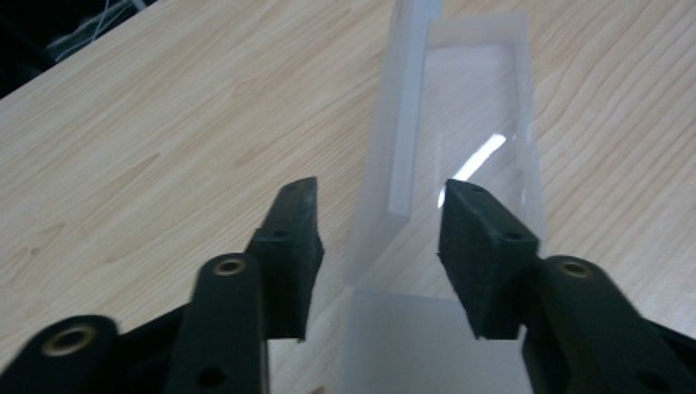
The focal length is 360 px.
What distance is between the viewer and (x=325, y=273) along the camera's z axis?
171 millimetres

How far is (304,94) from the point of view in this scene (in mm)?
236

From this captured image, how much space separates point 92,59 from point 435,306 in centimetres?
36.1

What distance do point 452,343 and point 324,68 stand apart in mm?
189

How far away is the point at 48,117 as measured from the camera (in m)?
0.291

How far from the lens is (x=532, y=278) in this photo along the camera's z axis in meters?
0.071

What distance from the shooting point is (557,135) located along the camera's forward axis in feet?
0.588

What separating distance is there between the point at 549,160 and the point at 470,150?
37mm

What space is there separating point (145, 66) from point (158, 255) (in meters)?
0.183

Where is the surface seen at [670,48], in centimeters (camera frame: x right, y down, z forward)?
(17.3, -8.0, 19.0)

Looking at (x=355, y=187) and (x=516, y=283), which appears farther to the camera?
(x=355, y=187)

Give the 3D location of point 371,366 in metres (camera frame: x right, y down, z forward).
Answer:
(0.010, 0.070, 0.146)

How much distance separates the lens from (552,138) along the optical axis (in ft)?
0.587

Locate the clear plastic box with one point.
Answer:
[447, 156]

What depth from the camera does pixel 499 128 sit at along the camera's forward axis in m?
0.188

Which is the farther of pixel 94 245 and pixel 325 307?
pixel 94 245

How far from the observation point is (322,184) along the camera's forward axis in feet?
0.647
